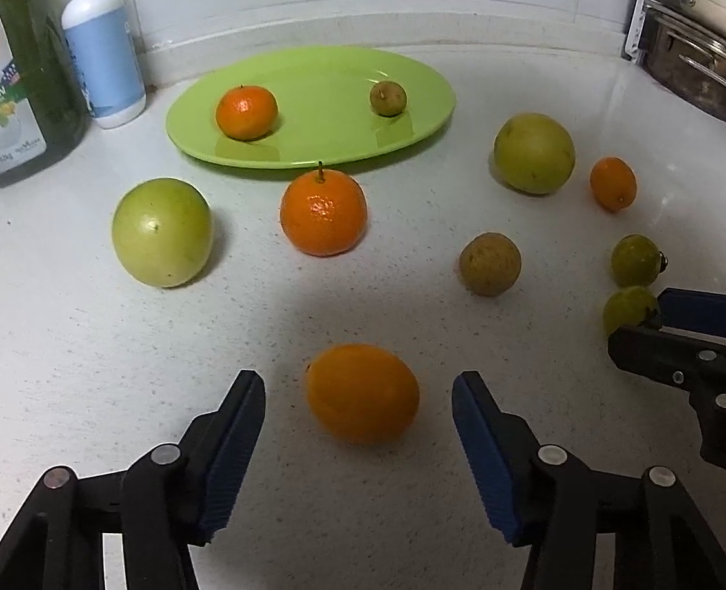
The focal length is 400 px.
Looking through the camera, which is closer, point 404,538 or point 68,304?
point 404,538

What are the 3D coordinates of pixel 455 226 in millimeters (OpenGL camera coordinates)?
(48, 35, -202)

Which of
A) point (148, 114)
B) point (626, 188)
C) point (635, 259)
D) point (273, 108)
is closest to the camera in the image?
point (635, 259)

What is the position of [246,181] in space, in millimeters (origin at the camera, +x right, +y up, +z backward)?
(-71, 68, -227)

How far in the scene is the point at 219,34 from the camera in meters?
0.33

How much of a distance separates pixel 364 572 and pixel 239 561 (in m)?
0.04

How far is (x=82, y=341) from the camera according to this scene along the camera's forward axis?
15.6 cm

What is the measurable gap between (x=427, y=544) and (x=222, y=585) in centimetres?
7.0

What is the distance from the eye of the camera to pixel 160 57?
1.046 feet

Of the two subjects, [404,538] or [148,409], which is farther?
[148,409]

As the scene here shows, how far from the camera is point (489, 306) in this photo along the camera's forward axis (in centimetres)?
17.0

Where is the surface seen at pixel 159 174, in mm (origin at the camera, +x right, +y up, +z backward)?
(-140, 81, -237)

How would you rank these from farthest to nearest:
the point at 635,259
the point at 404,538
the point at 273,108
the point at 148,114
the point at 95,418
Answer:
the point at 148,114
the point at 273,108
the point at 635,259
the point at 95,418
the point at 404,538

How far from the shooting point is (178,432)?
5.25 inches

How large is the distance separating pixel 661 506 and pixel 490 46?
1.721ft

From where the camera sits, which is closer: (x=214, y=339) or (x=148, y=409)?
(x=148, y=409)

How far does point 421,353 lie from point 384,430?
0.04m

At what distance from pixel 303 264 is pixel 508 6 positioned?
0.47 meters

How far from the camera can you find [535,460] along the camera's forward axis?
0.236 ft

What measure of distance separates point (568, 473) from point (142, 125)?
1.226 ft

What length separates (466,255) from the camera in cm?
16.4

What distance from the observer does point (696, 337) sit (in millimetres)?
153

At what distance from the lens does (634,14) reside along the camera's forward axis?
40.4 cm
